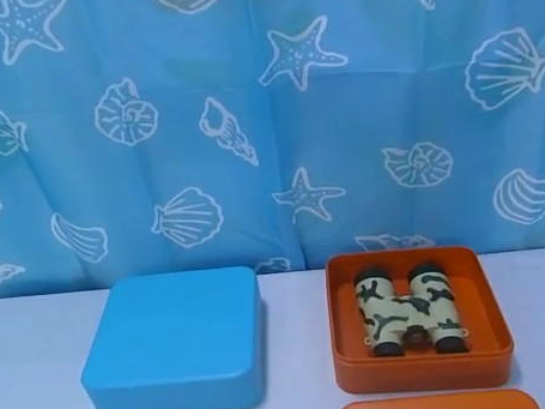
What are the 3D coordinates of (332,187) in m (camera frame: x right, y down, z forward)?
(0.077, -0.024, 0.760)

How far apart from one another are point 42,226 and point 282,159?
1.156 ft

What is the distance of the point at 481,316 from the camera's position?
695mm

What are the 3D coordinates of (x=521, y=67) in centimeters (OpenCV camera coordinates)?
(27.7, -16.9, 65.8)

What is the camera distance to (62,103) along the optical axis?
686 mm

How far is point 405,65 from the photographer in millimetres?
649

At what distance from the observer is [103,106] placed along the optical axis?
685mm

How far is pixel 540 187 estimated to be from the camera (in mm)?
748

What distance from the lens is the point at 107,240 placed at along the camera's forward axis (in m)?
0.812

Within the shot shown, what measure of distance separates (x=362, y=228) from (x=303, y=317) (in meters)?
0.154

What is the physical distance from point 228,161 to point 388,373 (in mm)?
330

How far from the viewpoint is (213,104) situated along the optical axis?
0.688 m

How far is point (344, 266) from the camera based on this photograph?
2.467 feet

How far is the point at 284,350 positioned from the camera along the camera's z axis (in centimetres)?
70.6

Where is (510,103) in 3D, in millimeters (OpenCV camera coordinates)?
(273, -128, 681)

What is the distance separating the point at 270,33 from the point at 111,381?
17.22 inches
